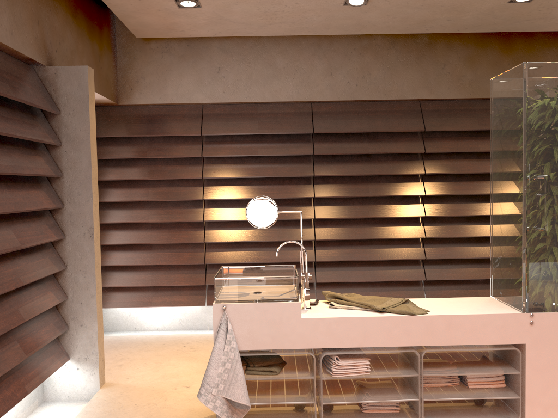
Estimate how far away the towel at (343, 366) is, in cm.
244.8
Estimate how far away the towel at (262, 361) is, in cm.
252.0
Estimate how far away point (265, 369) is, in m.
2.458
